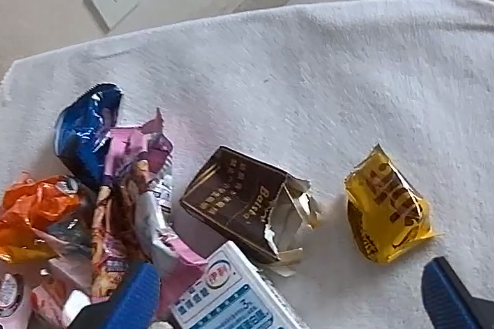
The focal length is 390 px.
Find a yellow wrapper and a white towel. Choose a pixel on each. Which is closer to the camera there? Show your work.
Yellow wrapper: at (387, 215), depth ≈ 20.8 cm
White towel: at (429, 76), depth ≈ 27.4 cm
Compare the depths: 20.8 < 27.4
Closer to the camera: yellow wrapper
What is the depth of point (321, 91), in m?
0.285
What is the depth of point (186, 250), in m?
0.203
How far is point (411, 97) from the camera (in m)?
0.269
